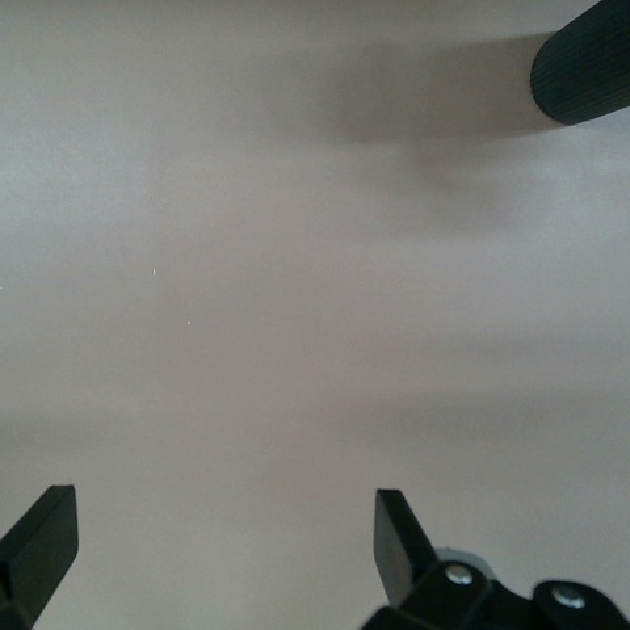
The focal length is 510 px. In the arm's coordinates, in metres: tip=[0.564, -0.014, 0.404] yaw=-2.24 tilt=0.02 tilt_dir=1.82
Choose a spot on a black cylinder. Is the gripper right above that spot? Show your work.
Black cylinder: at (616, 58)
Where the gripper would land: (255, 323)
Offset right in the image ≈ 0.282 m
Offset up in the image ≈ 0.224 m
Image right, in the arm's axes = (cos(yaw), sin(yaw)) = (cos(-2.24), sin(-2.24)) = (-0.620, -0.784)
Image up, in the arm's axes = (-sin(yaw), cos(yaw)) = (0.784, -0.620)
Move = offset right * image right + offset up * image up = 0.282 * (-0.620, -0.784) + 0.224 * (0.784, -0.620) = (0.001, -0.360) m
Goal = tip + move = (0.564, -0.014) + (0.001, -0.360) = (0.565, -0.374) m
Length of the move = sqrt(0.001^2 + (-0.360)^2) = 0.360 m
Lined up (within 0.02 m)? 0.360 >= 0.02, so no
